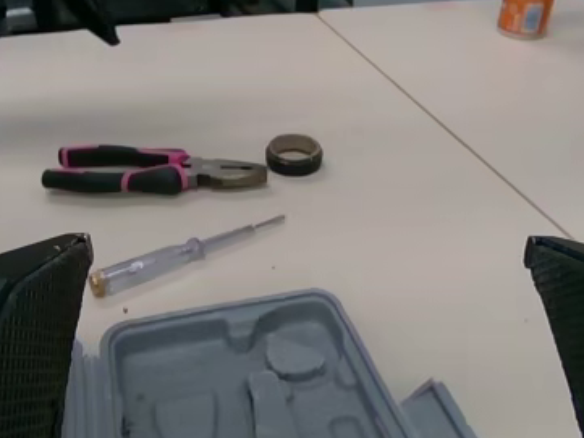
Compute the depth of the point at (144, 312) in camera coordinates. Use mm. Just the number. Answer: 341
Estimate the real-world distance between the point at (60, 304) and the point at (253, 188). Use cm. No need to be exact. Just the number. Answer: 36
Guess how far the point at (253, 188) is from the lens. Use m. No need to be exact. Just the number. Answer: 0.45
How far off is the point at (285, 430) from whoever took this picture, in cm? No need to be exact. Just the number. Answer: 27
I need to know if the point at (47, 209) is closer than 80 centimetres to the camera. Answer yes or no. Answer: yes
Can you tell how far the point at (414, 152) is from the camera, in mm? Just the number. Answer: 493
